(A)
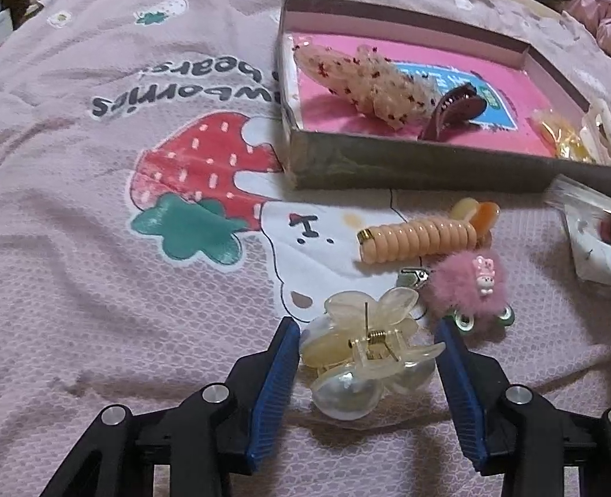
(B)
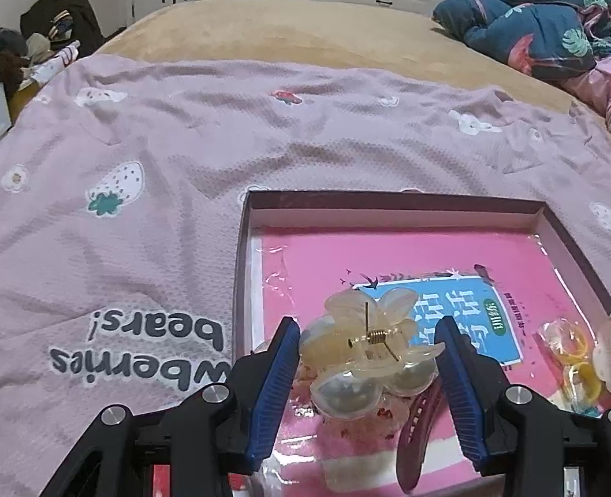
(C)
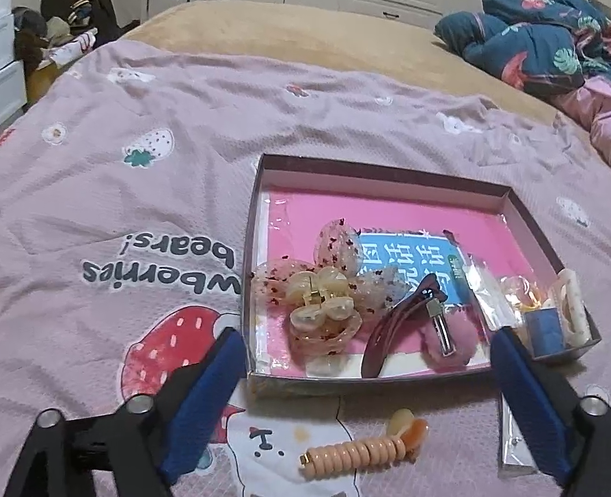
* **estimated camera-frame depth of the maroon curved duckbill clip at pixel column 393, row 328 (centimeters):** 24.0
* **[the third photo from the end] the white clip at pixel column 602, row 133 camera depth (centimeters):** 21.9
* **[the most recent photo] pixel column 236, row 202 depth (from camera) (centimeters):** 33.6
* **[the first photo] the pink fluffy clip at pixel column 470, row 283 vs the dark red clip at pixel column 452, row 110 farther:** dark red clip
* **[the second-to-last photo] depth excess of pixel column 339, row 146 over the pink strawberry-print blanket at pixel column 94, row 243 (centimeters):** 10.7
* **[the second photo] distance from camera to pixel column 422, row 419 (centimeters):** 17.9
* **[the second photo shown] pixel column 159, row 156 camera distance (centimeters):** 33.9
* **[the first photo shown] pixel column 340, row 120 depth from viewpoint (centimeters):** 22.8
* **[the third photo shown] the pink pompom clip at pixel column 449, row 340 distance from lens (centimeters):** 23.3
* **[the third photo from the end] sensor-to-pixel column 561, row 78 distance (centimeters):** 28.6
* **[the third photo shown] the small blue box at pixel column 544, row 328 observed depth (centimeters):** 23.5
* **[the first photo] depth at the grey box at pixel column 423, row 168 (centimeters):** 18.4
